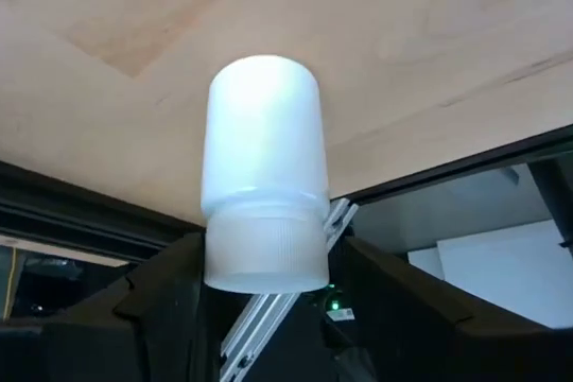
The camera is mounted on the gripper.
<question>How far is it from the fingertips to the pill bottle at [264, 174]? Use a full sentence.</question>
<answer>The distance separating the pill bottle at [264, 174] from the fingertips is 28 millimeters.</answer>
